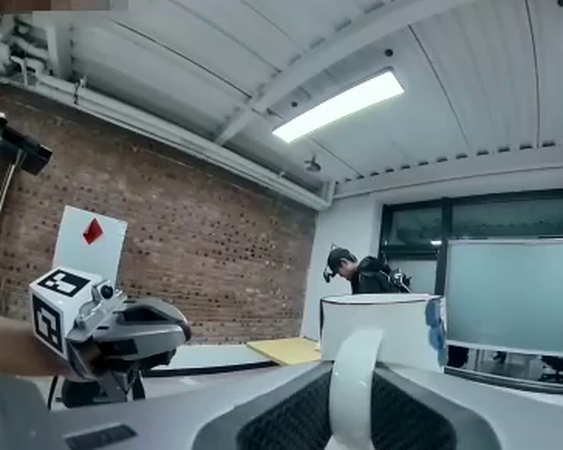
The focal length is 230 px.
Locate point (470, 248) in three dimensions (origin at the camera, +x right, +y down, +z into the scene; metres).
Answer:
(2.220, 0.256, 2.171)

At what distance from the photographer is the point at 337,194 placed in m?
3.628

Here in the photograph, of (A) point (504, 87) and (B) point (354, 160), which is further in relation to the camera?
(B) point (354, 160)

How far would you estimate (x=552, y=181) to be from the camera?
1399mm

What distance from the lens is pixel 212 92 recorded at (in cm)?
232.1

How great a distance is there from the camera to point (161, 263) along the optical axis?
268.5 centimetres

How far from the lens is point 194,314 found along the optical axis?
282.3 centimetres

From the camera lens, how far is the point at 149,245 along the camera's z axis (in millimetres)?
2630

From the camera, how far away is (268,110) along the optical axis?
242.0 cm

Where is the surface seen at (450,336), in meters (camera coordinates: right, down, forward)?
(1.924, 1.335, 2.085)

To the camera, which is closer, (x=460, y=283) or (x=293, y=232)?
(x=460, y=283)

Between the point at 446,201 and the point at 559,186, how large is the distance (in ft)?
4.650

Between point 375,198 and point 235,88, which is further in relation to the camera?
point 375,198

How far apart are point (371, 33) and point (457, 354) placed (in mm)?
3240

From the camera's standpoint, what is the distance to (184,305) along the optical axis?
2.774 metres

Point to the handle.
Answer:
[353, 412]

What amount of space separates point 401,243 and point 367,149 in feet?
4.590

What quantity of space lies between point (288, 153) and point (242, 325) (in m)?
2.425
